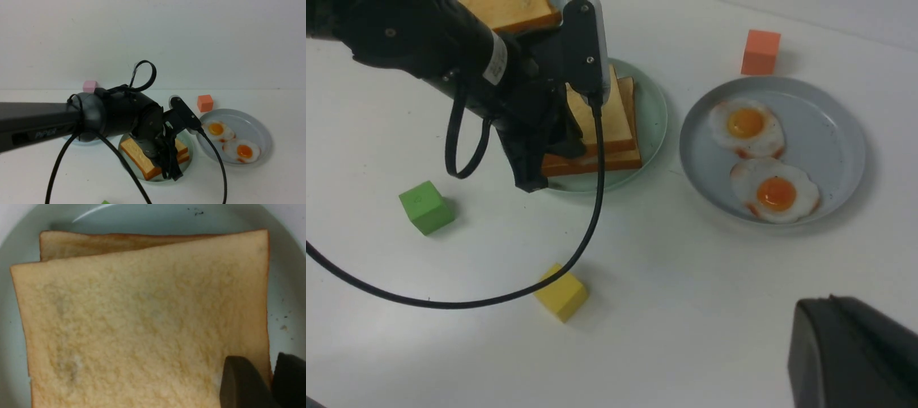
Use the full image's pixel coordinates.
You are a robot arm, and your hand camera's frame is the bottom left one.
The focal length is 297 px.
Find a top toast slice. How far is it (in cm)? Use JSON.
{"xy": [143, 330], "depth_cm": 13.5}
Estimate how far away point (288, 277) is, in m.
0.159
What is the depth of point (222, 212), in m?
0.163
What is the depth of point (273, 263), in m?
0.161
